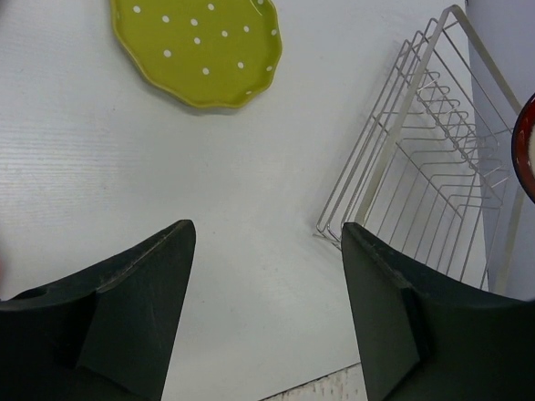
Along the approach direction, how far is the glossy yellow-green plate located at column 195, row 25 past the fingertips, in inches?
The approach-axis offset between the TCP and the glossy yellow-green plate located at column 195, row 25 is 11.9 in.
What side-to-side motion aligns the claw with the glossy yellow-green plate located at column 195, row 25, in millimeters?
Lining my fingers up with the glossy yellow-green plate located at column 195, row 25 takes a sideways move of 91 mm to the left.
